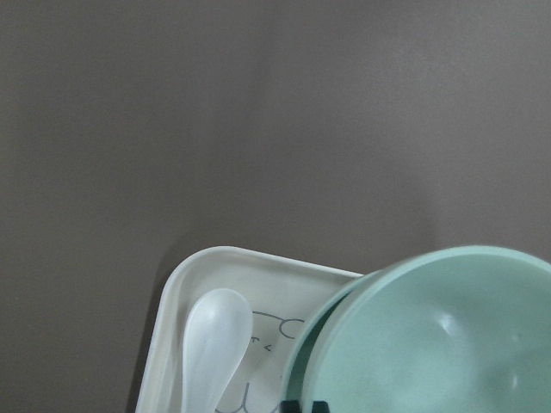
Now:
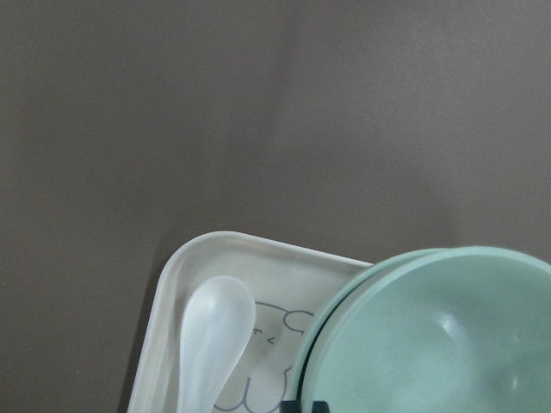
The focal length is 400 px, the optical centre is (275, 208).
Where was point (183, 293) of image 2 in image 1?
[185, 306]
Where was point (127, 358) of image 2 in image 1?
[133, 367]
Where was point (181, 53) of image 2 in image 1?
[179, 82]
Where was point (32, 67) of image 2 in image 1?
[41, 97]
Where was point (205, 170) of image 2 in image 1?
[203, 190]
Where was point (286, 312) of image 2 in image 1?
[281, 321]
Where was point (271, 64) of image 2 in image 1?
[263, 90]
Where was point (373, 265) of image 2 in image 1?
[363, 275]
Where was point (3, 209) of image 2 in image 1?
[15, 230]
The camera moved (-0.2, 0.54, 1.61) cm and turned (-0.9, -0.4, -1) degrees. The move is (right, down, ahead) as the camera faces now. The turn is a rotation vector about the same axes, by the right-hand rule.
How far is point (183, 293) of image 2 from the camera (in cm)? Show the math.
Match in image 1: (185, 306)
Lens distortion: small
Without the rotation = (185, 306) rotated by (0.9, 0.4, 1) degrees = (187, 298)
Disparity in y = 298 − 293 = 5 px, too small to triangulate
Depth by eye ≈ 21.5 cm
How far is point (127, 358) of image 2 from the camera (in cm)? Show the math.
Match in image 1: (133, 367)
Lens distortion: small
Without the rotation = (133, 367) rotated by (0.9, 0.4, 1) degrees = (134, 357)
Disparity in x = 134 − 127 = 7 px, too small to triangulate
Depth by eye ≈ 21.6 cm
